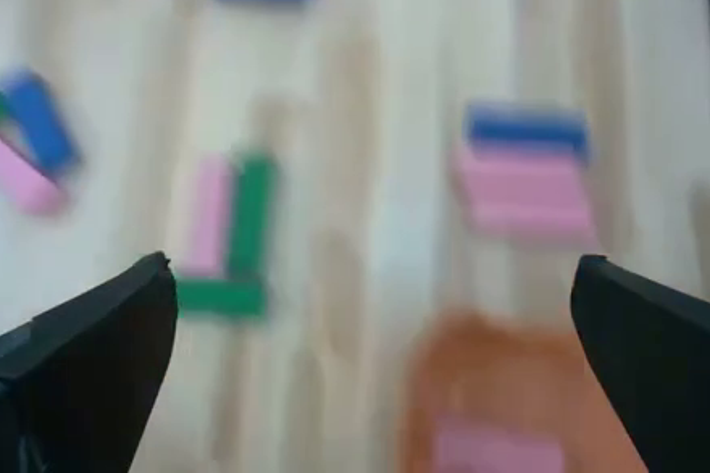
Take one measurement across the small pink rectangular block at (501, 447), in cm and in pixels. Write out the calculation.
Actual size: about 7.1 cm
Opposite edges: (436, 447), (560, 447)
Apparent size = 560 - 436 = 124 px
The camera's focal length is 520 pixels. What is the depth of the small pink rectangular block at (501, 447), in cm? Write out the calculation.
Depth = focal length * actual size / apparent size = 520 * 7.1 / 124 = 29.8 cm
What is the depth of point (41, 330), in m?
0.07
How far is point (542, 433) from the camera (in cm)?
30.6
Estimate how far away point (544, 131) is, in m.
0.34
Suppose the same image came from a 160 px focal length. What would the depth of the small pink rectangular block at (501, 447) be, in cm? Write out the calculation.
Depth = focal length * actual size / apparent size = 160 * 7.1 / 124 = 9.2 cm
